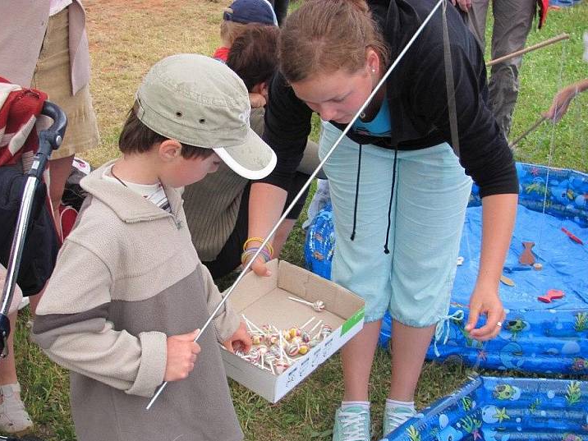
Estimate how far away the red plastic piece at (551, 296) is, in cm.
315.6
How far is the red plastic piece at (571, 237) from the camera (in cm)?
360.7
